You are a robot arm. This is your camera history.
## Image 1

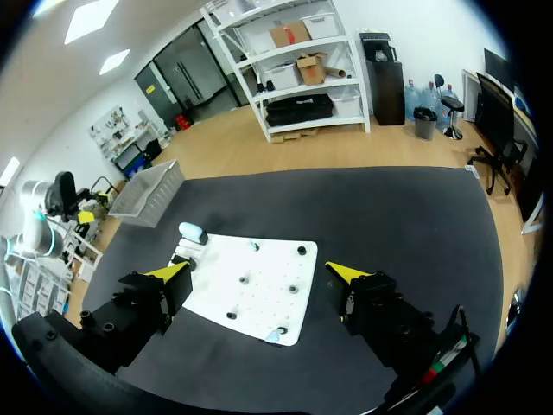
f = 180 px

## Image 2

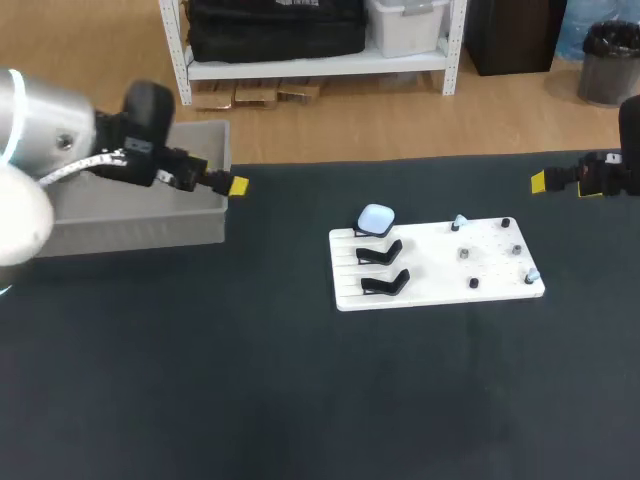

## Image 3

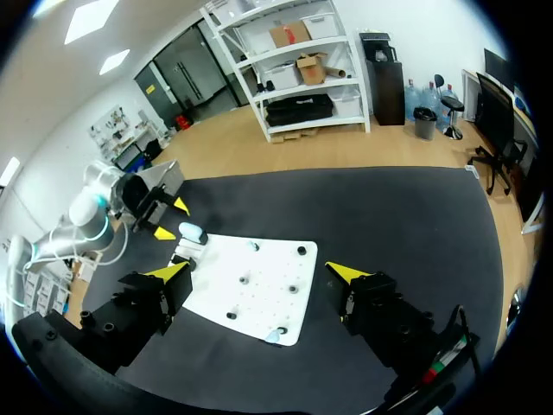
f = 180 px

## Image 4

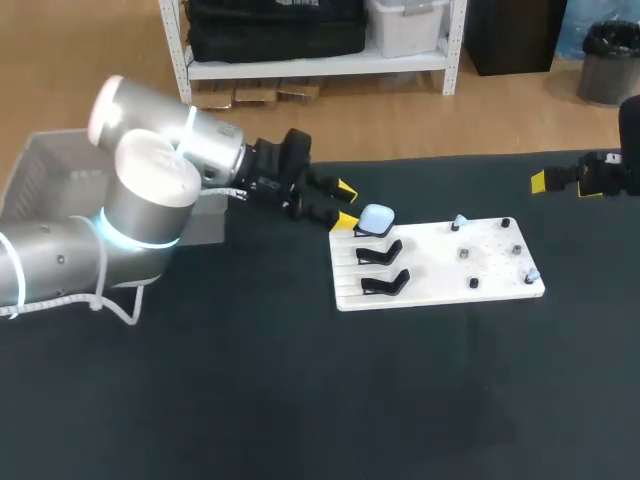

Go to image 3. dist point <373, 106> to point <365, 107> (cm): 41
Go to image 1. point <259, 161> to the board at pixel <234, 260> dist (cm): 168
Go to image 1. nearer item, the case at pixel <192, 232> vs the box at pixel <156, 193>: case
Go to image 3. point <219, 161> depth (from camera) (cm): 223
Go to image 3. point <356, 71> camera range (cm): 122
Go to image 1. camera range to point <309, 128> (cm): 192
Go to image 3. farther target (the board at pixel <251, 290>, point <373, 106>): point <373, 106>
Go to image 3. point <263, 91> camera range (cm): 167
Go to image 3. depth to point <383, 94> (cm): 131
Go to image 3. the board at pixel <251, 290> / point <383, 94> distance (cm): 201
